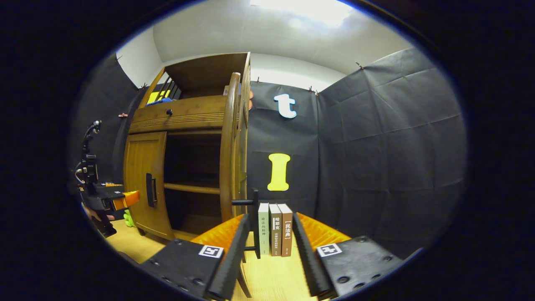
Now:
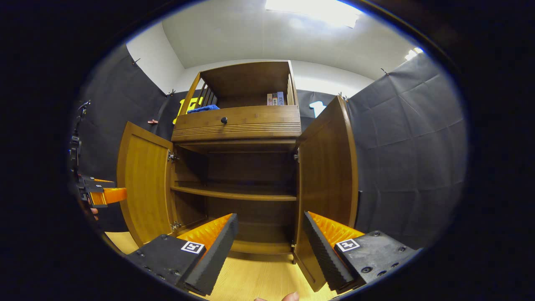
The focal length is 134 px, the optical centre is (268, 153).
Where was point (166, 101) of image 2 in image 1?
[137, 95]
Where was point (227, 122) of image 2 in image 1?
[172, 113]
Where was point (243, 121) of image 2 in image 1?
[186, 112]
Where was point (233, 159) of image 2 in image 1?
[187, 152]
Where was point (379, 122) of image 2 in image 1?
[347, 116]
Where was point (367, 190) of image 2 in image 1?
[332, 187]
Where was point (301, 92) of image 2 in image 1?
[268, 85]
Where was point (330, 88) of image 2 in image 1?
[302, 82]
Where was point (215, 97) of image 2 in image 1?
[179, 90]
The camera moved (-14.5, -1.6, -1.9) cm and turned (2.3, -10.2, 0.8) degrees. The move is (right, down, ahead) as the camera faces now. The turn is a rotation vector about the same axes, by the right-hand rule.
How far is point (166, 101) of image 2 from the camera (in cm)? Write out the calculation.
Same point in image 1: (137, 95)
Lens distortion: too large to triangulate
Estimated depth ≈ 101.0 cm
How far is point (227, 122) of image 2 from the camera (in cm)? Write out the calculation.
Same point in image 1: (172, 113)
Lens distortion: too large to triangulate
Estimated depth ≈ 50.8 cm
